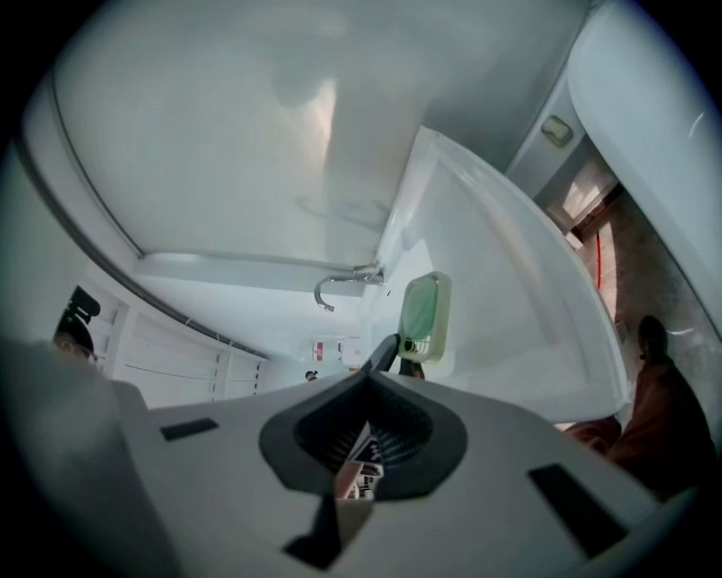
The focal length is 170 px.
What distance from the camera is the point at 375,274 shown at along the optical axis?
2.139ft

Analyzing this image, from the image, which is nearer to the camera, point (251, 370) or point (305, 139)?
point (305, 139)

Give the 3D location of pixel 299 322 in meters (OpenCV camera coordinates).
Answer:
(-0.536, 0.254, 1.304)

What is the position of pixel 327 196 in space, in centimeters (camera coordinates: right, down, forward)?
(-13.7, -33.3, 55.2)

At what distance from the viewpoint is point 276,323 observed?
134.2 cm

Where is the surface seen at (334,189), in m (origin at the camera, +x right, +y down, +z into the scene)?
(-0.108, -0.347, 0.524)

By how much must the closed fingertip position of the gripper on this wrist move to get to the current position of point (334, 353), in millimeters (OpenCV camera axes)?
(-334, 627, 1647)

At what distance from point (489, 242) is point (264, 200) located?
2.318 feet

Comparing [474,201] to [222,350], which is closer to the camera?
[474,201]

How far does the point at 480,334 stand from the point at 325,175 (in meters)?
0.587

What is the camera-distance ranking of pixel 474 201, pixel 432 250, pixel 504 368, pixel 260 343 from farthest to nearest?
pixel 260 343, pixel 432 250, pixel 474 201, pixel 504 368

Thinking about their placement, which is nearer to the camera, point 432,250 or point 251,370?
point 432,250

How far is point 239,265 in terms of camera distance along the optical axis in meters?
0.833

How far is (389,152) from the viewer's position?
1.369 ft

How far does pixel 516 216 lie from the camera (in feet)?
0.456

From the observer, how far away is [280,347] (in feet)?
7.678

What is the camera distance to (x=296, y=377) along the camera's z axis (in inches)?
131.32

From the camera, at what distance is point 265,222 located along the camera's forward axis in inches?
25.10

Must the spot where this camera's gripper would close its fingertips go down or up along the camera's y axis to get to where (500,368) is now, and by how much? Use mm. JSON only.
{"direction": "down", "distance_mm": 42}

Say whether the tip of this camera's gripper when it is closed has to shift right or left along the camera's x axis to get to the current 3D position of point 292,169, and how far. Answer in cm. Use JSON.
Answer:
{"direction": "left", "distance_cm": 22.9}

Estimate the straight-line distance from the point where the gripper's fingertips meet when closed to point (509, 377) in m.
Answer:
0.183

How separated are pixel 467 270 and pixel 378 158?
1.403 ft

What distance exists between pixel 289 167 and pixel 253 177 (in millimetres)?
143

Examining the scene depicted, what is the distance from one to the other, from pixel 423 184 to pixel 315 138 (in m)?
0.331

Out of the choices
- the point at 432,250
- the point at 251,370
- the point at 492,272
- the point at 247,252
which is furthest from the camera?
the point at 251,370

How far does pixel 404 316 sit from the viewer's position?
0.257 meters

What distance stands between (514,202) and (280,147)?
0.588 meters
